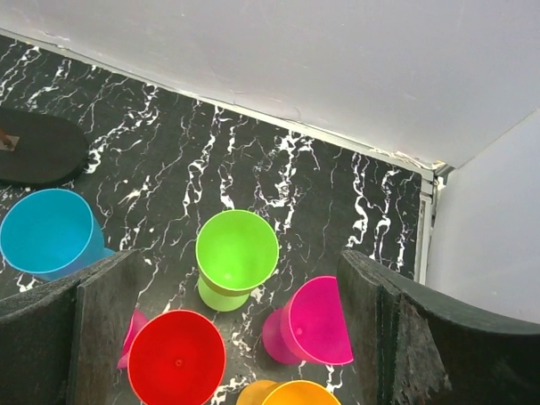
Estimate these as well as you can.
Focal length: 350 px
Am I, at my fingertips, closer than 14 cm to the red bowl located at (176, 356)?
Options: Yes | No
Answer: No
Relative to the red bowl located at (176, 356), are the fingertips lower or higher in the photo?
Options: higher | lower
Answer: higher
